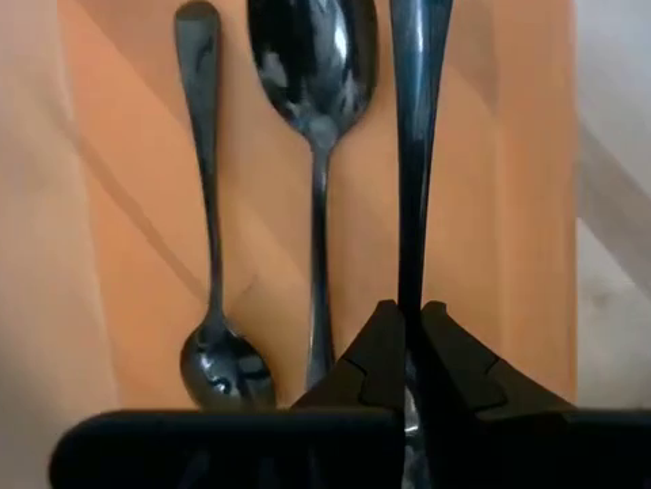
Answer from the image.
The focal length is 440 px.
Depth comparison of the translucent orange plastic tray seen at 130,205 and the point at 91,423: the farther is the translucent orange plastic tray seen at 130,205.
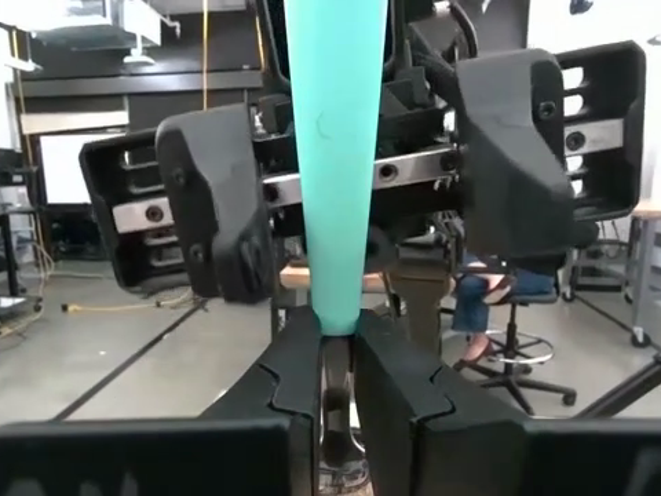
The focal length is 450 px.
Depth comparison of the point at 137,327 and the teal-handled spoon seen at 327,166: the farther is the point at 137,327.
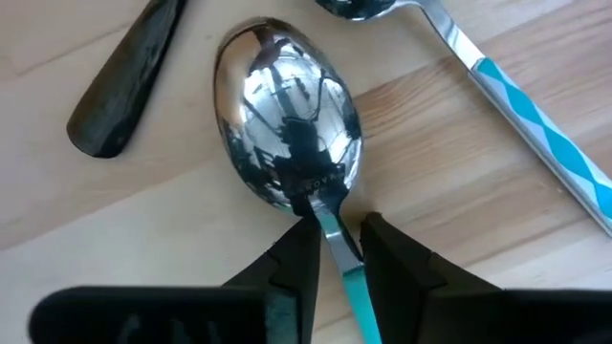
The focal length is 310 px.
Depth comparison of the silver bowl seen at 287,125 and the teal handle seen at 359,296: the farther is the teal handle.
